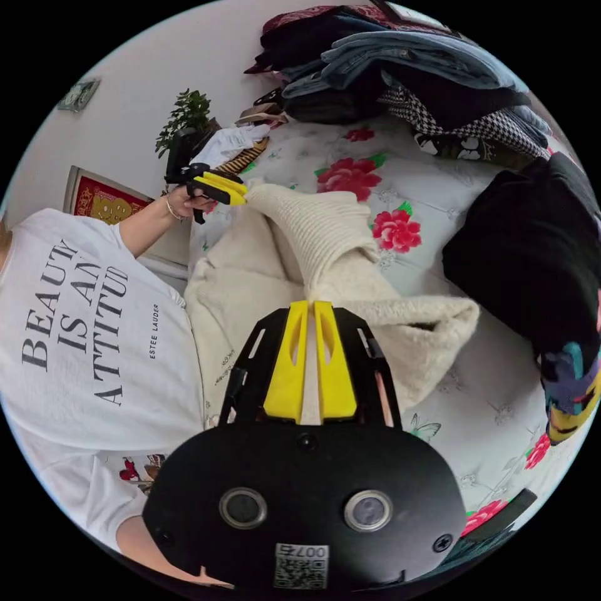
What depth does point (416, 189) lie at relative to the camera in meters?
0.25

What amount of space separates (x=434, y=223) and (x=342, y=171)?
0.24m

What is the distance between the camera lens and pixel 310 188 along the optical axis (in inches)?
14.53

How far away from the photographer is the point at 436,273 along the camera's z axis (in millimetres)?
218

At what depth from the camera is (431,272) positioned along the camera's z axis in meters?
0.22

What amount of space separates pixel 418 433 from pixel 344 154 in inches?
23.42

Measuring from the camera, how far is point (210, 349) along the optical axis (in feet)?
1.33

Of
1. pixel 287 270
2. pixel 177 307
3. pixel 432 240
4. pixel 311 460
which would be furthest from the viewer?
pixel 177 307

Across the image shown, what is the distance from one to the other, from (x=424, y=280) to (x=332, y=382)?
0.24 m

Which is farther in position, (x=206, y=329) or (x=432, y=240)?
(x=206, y=329)

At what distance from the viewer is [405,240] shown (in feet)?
0.82

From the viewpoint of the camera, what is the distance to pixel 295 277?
0.33 meters

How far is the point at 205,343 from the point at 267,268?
0.26 meters

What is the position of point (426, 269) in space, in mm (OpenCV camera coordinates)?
(189, -56, 227)

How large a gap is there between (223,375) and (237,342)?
91 mm

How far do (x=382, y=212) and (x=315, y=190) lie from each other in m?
0.17

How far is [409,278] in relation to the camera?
240 millimetres

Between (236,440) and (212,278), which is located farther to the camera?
(212,278)

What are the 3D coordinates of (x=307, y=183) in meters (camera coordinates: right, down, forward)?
(0.012, -0.304, 0.377)

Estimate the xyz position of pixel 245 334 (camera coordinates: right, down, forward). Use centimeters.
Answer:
(-12.2, 6.0, 35.6)

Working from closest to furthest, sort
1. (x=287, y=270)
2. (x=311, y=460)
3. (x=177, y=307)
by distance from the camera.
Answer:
(x=311, y=460) → (x=287, y=270) → (x=177, y=307)

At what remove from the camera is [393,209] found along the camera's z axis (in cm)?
26.7

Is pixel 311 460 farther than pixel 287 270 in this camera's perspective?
No
